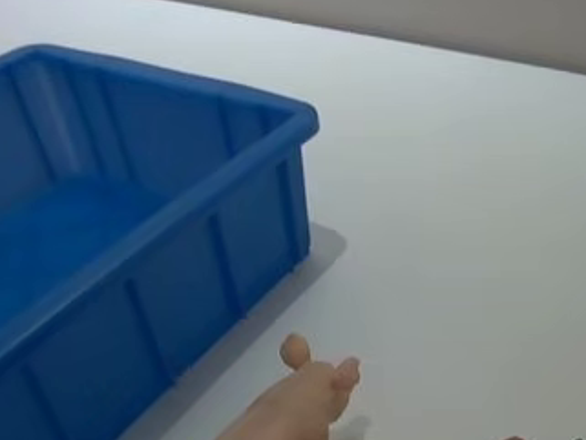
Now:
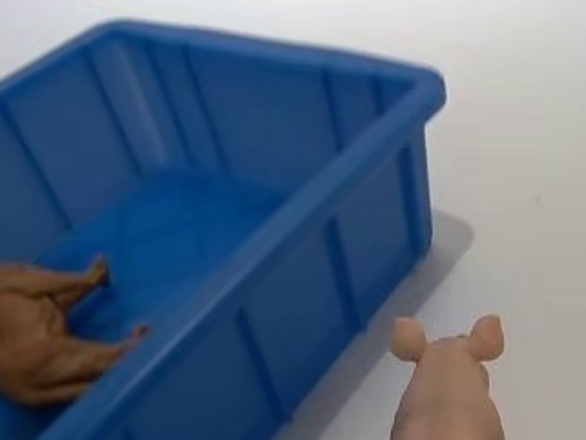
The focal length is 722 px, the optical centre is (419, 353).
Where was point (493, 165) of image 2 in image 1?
[370, 189]
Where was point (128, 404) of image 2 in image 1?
[31, 344]
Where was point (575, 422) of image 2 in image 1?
[413, 392]
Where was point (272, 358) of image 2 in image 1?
[159, 329]
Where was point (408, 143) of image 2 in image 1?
[285, 160]
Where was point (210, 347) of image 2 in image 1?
[104, 310]
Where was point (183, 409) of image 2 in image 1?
[78, 360]
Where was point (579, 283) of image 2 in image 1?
[429, 286]
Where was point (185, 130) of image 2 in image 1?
[97, 144]
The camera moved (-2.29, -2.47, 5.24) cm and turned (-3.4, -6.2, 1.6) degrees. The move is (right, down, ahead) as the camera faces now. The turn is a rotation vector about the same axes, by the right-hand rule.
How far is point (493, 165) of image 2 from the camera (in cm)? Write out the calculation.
In image 1: (370, 189)
Lens distortion: small
Without the rotation = (370, 189) rotated by (3.4, 6.2, -1.6) degrees = (443, 144)
Disparity in x = 443 - 493 = -50 px
Pixels from centre = 443 - 419 = 24 px
Depth = (focal length * move right - pixels from centre * move ahead) / disparity = (722 * (-2.29) - 24 * 5.24) / (-50) = (-1653.38 - 125.76) / (-50) = -1779.14 / (-50) = 35.6 cm
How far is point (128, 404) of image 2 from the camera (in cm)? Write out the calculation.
In image 1: (31, 344)
Lens distortion: small
Without the rotation = (31, 344) rotated by (3.4, 6.2, -1.6) degrees = (125, 312)
Disparity in y = 312 - 404 = -92 px
Pixels from centre = 312 - 353 = -41 px
Depth = (focal length * move down - pixels from centre * move ahead) / disparity = (722 * (-2.47) - (-41) * 5.24) / (-92) = (-1783.34 - (-214.84)) / (-92) = -1568.5 / (-92) = 17.0 cm
